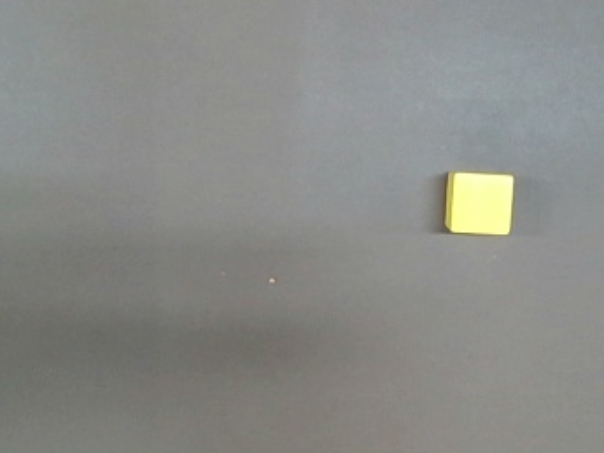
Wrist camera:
1. How far away does pixel column 310, row 63 sit from the point where this was shot (millimeters)? Just the number.
604
2. Give me the direct distance from the block at column 480, row 203 to pixel column 310, row 63. (Unit: millimeters) Just the number.
195
3. I'd like to know the distance between pixel column 200, row 366 and pixel column 531, row 133. (Unit: millimeters) Just the number.
371
4. Need depth of pixel column 419, row 23 from the camera. (Unit: millimeters) Just the number.
590
5. I'd like to know the distance between pixel column 419, row 23 and pixel column 259, row 278. (Unit: millimeters) Just the number.
270
6. In this picture, how far from the camera is the block at column 480, row 203 (millimeters)? Just the number.
550
7. Estimate how far from the lens pixel column 200, row 366 is. (Unit: millimeters) Just the number.
643
